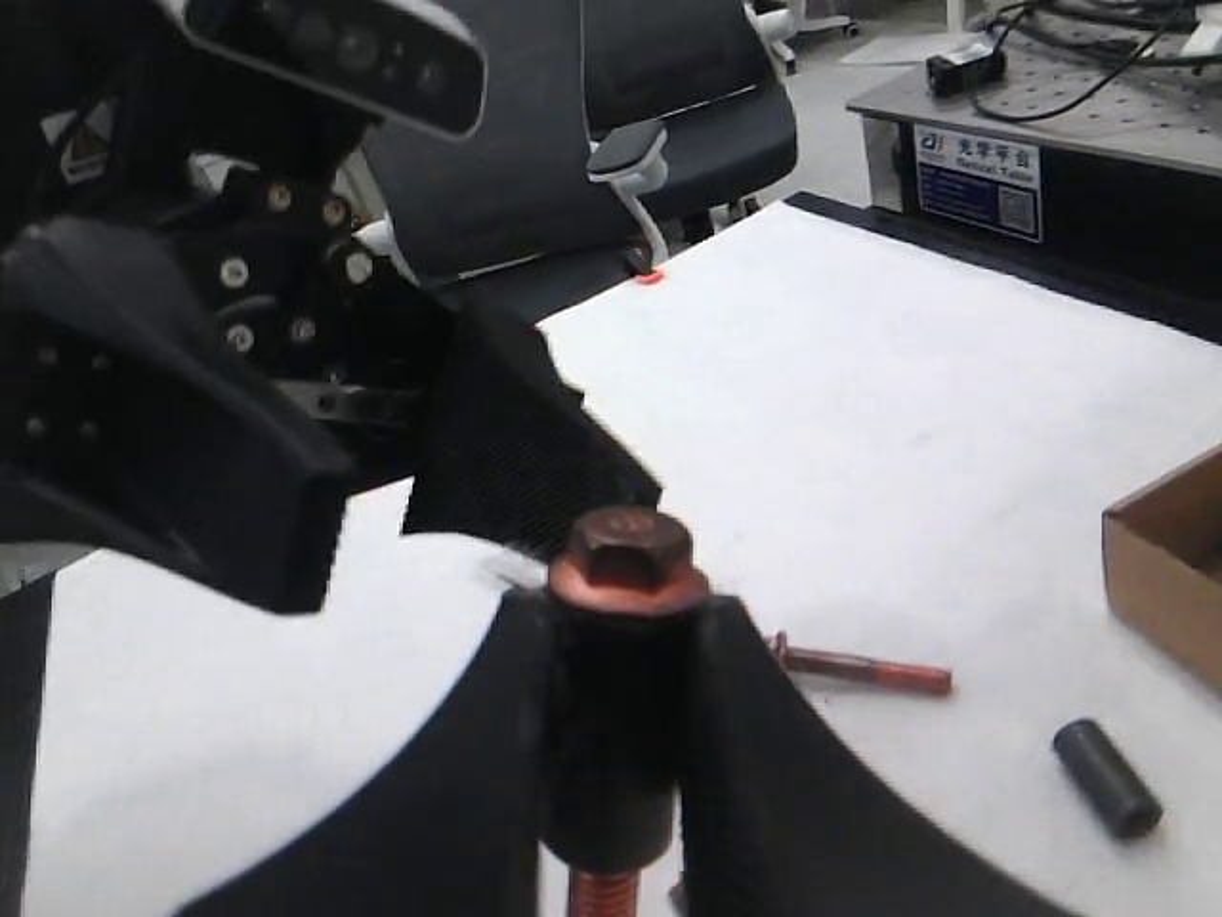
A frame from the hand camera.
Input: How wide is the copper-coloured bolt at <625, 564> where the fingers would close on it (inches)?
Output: 0.7 in
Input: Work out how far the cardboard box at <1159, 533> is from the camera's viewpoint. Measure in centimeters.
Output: 35.2 cm
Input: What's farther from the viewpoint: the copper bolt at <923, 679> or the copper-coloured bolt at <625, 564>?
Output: The copper bolt
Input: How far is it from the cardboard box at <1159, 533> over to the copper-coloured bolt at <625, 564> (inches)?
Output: 12.5 in
